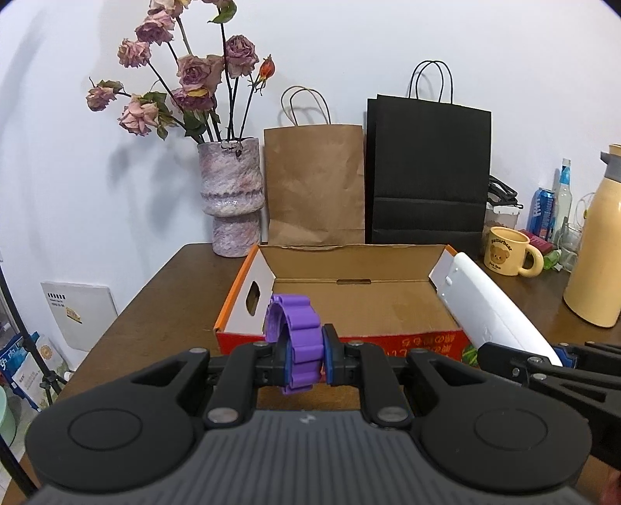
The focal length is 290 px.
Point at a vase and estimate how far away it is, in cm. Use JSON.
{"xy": [231, 192], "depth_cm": 53.0}
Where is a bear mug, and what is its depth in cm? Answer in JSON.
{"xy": [507, 246], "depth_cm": 48.6}
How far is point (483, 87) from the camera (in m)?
0.523
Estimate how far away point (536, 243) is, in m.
0.572
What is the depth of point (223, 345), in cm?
27.2
